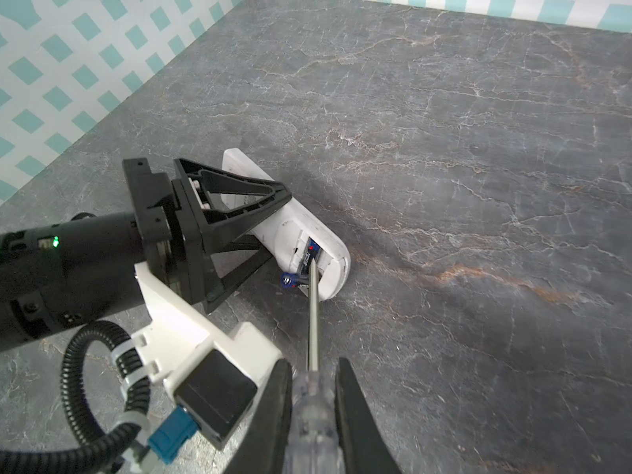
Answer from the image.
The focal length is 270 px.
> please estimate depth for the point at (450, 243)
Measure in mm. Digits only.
216
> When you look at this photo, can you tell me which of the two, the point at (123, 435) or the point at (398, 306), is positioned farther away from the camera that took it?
point at (398, 306)
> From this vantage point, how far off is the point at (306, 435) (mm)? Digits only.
68
